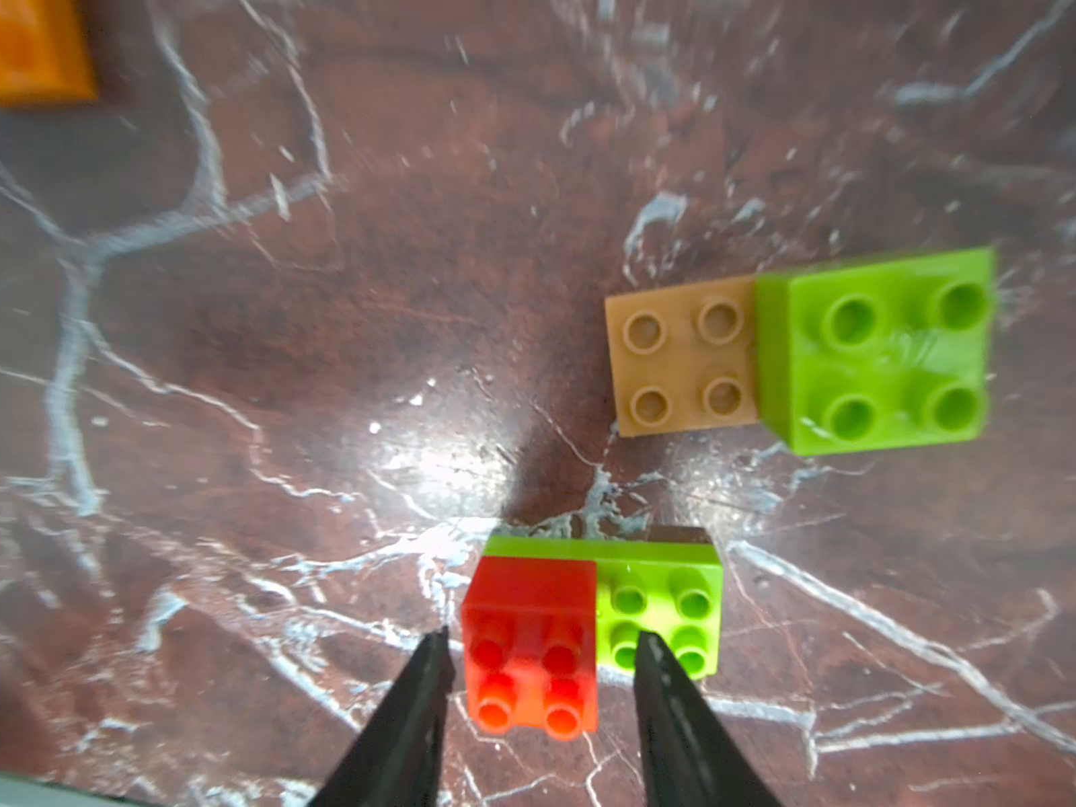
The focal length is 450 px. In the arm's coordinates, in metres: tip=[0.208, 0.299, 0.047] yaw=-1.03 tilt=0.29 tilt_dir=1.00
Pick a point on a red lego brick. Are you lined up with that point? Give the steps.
Red lego brick: at (528, 643)
Where the gripper would land: (546, 630)
Offset right in the picture ~ -0.003 m
Offset up in the picture ~ -0.004 m
Picture right, in the arm's axes = (cos(yaw), sin(yaw)) = (cos(-1.03), sin(-1.03)) = (0.515, -0.857)
Picture up, in the arm's axes = (-sin(yaw), cos(yaw)) = (0.857, 0.515)
Move = offset right * picture right + offset up * picture up = -0.003 * (0.515, -0.857) + (-0.004) * (0.857, 0.515) = (-0.005, 0.001) m
New position = tip + move = (0.208, 0.299) + (-0.005, 0.001) = (0.203, 0.300) m
Length of the move = sqrt((-0.005)**2 + 0.001**2) = 0.005 m
Lined up (within 0.02 m)? 0.005 < 0.02, so yes
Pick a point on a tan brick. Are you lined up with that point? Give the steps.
Tan brick: at (680, 356)
Where the gripper would land: (546, 630)
Offset right in the picture ~ 0.028 m
Offset up in the picture ~ 0.057 m
Picture right, in the arm's axes = (cos(yaw), sin(yaw)) = (cos(-1.03), sin(-1.03)) = (0.515, -0.857)
Picture up, in the arm's axes = (-sin(yaw), cos(yaw)) = (0.857, 0.515)
Move = offset right * picture right + offset up * picture up = 0.028 * (0.515, -0.857) + 0.057 * (0.857, 0.515) = (0.063, 0.005) m
New position = tip + move = (0.208, 0.299) + (0.063, 0.005) = (0.271, 0.304) m
Length of the move = sqrt(0.063**2 + 0.005**2) = 0.063 m
Lined up (within 0.02 m)? 0.063 >= 0.02, so no
